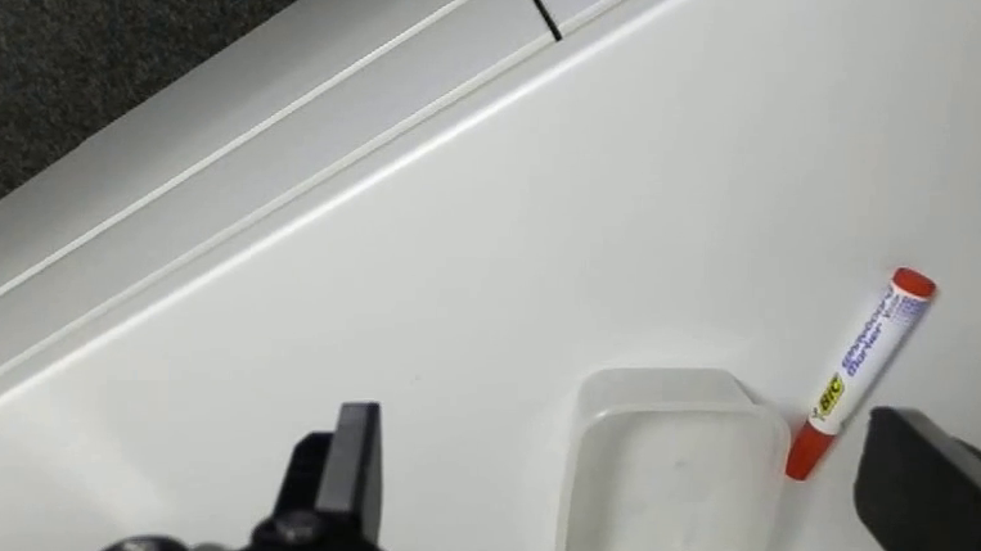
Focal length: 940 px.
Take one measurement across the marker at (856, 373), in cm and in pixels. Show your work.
Real span ≈ 13.7 cm
Edge pixels: (790, 477), (921, 274)
Span in pixels = √((921 − 790)² + (477 − 274)²) = 242 px
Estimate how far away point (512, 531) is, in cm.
55.3
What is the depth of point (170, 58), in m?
1.291
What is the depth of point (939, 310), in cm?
48.7
